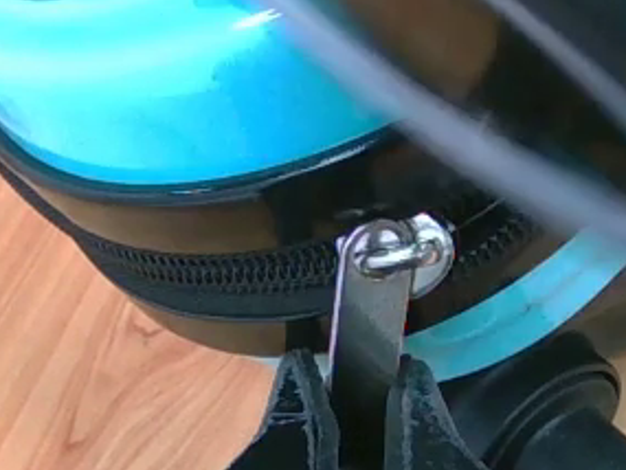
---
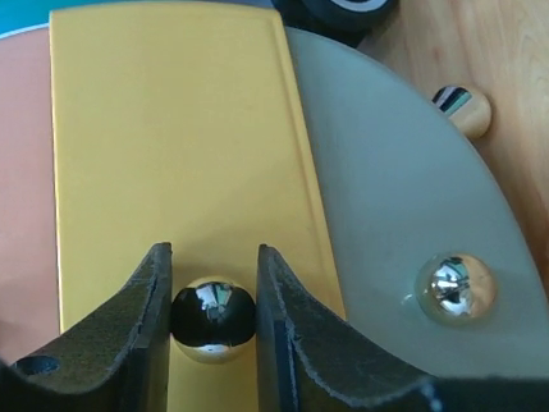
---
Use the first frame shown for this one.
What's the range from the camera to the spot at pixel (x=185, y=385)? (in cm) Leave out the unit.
28.4
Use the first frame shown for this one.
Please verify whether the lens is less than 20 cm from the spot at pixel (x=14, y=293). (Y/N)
N
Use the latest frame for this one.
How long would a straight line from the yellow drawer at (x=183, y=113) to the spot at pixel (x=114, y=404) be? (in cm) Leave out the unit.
12.5
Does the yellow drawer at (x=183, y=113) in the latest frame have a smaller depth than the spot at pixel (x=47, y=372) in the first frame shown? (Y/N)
Y
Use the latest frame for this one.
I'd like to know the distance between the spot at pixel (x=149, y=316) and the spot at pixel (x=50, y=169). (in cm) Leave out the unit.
8.5
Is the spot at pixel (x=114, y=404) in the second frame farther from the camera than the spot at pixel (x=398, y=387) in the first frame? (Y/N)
N
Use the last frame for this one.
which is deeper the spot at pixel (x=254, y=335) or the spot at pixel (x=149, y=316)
spot at pixel (x=254, y=335)
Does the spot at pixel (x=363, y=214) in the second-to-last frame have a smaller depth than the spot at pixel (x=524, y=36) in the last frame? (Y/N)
Y
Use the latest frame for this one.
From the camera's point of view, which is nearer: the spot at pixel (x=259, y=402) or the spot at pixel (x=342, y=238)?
spot at pixel (x=259, y=402)
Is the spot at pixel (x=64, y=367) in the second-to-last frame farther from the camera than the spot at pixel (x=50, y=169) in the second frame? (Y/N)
Y
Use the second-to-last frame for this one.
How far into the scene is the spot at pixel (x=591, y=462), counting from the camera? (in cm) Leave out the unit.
16.7
